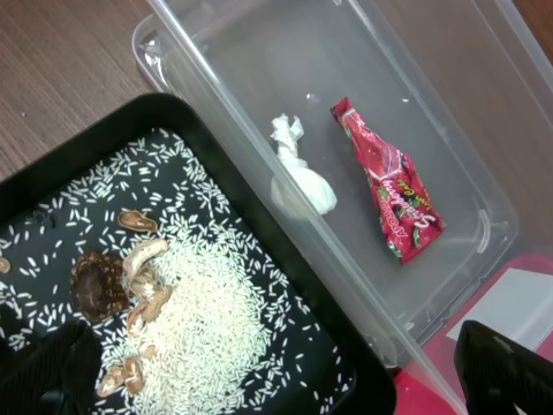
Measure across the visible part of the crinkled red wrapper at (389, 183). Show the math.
Physical size ≈ 13.1 cm
Edge pixels: (345, 98), (423, 248)
Size in the image = √((423 - 345)² + (248 - 98)²) = 169 px
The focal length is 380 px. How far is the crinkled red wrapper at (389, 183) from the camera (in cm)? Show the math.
Distance from the camera = focal length · physical size / size in the image = 380 · 13.1 / 169 = 29.5 cm
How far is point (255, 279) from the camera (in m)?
0.272
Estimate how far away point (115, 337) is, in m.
0.244
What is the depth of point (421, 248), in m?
0.293
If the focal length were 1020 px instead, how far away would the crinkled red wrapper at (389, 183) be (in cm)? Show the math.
Distance from the camera = focal length · physical size / size in the image = 1020 · 13.1 / 169 = 79.1 cm
